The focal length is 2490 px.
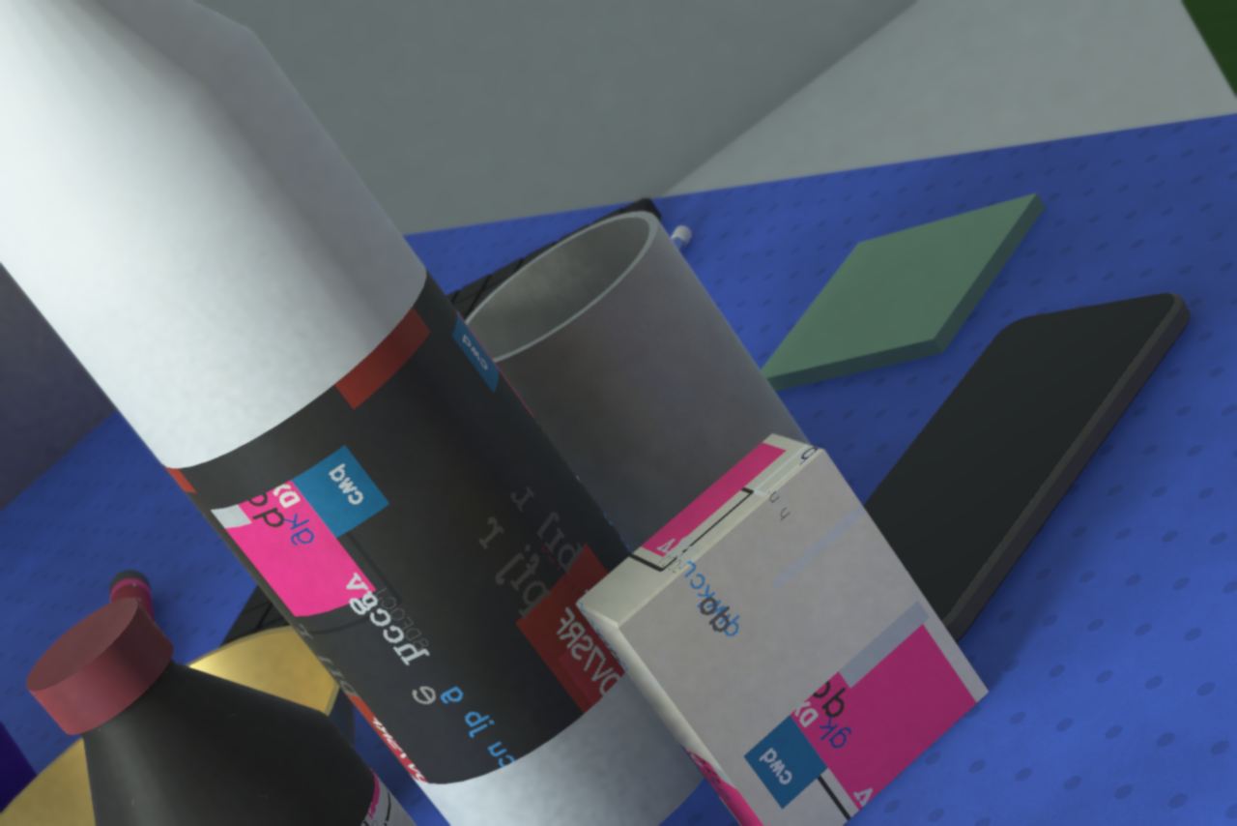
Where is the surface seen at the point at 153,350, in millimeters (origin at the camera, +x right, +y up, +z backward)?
(-117, 16, -623)

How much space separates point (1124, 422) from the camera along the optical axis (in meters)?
0.71

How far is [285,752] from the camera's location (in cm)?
54.5

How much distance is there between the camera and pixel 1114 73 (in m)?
2.92

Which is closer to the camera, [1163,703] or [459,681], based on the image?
[1163,703]

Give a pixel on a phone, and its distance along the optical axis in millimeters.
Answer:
(1016,445), 723 millimeters

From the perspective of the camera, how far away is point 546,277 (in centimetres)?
80.1

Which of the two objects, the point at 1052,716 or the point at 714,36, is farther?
the point at 714,36

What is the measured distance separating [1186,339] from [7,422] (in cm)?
83.3

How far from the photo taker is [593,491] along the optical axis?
2.476ft

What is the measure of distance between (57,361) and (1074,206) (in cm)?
72.5

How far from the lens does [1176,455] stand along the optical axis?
2.237ft

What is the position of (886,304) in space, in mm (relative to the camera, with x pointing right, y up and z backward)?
(94, 38, -872)

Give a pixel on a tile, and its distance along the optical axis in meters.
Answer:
[902,295], 0.870 meters

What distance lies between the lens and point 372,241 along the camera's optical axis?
0.64 meters

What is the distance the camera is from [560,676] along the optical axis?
664 mm

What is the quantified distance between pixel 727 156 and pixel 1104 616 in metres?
2.94

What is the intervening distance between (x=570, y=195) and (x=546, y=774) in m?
2.89

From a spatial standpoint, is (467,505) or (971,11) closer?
(467,505)
